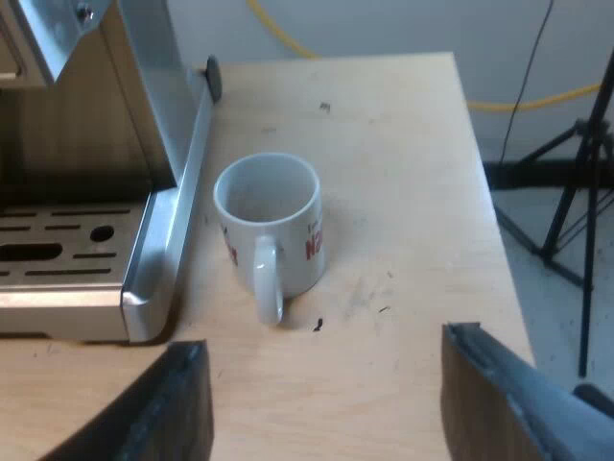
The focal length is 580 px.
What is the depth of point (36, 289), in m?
0.442
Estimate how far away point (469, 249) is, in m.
0.520
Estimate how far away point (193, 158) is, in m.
0.557
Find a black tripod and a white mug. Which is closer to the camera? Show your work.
Black tripod: at (566, 192), depth: about 127.0 cm
White mug: at (273, 223), depth: about 42.5 cm
Depths: 42.5 < 127.0
Closer to the camera: white mug
